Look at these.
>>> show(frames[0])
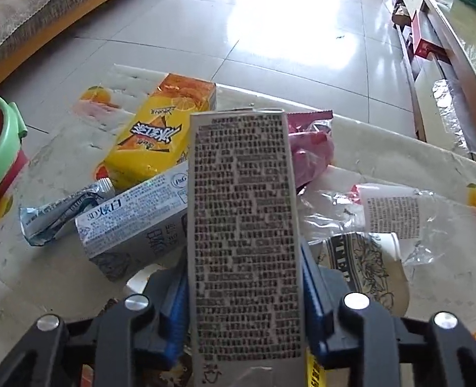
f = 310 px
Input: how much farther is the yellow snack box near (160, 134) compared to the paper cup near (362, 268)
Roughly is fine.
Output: The yellow snack box near (160, 134) is 7 cm farther back.
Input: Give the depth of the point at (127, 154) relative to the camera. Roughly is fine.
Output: It's roughly 24 cm from the lens.
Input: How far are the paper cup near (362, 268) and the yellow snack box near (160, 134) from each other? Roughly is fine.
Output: Straight line: 19 cm.
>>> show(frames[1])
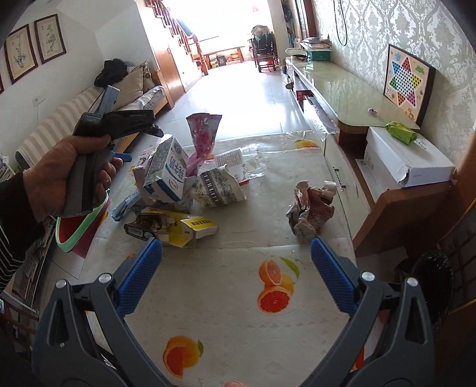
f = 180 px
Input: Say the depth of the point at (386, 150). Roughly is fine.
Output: Around 39 cm.
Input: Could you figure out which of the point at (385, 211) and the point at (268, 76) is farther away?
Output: The point at (268, 76), it's more distant.
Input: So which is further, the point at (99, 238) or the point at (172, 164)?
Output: The point at (99, 238) is further away.
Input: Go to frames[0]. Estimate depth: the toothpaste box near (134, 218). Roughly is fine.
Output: Its depth is about 19 cm.
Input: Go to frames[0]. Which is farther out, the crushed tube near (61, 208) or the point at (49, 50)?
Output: The point at (49, 50) is the more distant one.
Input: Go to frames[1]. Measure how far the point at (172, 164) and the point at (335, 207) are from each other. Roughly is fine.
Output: I'd say 27 cm.
